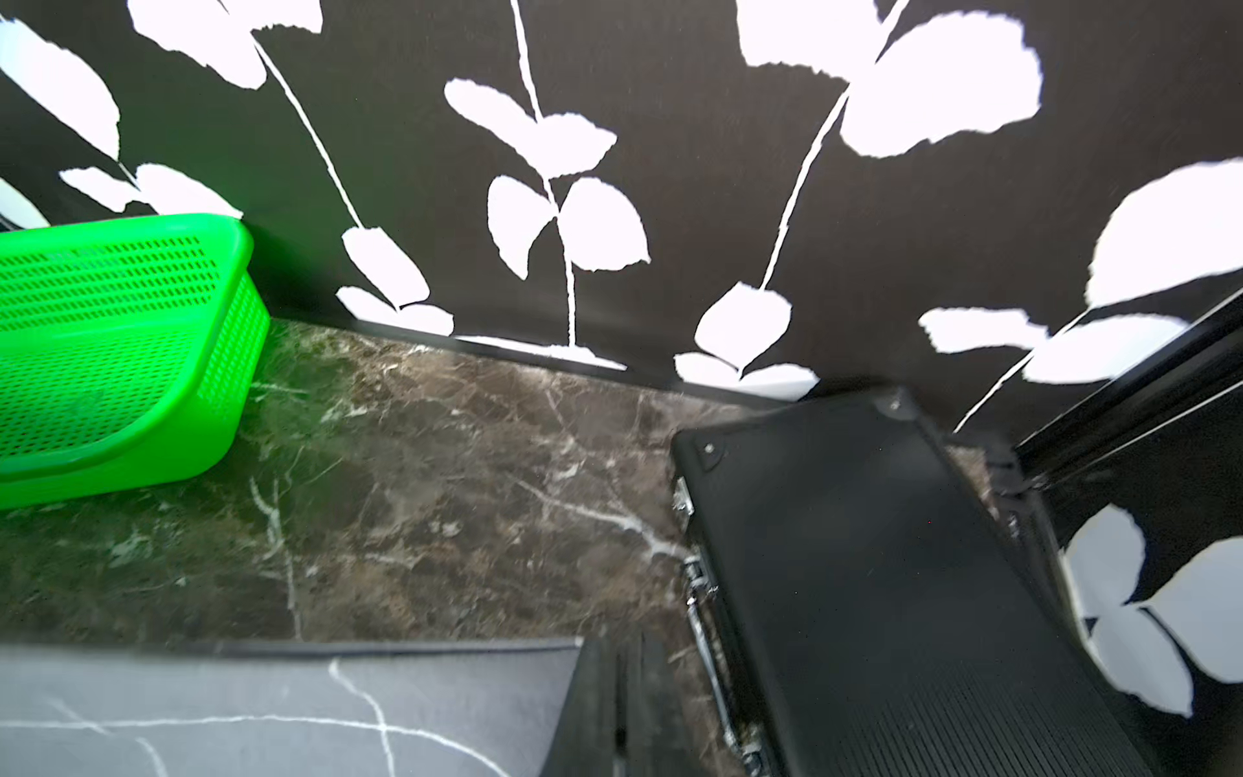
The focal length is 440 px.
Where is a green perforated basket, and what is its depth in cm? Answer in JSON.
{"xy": [115, 350], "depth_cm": 47.1}
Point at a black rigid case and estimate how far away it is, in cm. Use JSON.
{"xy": [874, 592], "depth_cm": 28.0}
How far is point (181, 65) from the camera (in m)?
0.312
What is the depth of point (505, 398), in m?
0.437
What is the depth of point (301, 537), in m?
0.363
